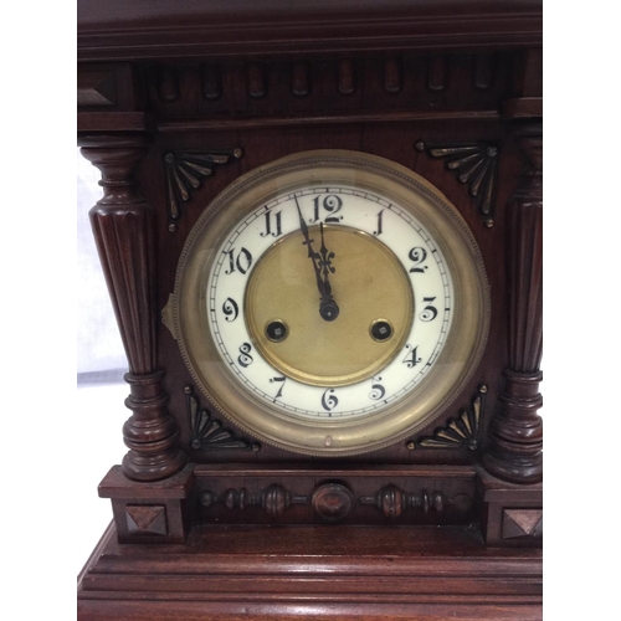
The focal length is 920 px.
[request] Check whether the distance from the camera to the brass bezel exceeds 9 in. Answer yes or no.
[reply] yes
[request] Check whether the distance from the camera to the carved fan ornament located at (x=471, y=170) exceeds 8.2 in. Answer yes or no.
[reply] yes
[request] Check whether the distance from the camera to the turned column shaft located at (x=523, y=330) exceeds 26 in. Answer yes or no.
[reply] no
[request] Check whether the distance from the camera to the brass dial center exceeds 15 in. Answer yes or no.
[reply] yes
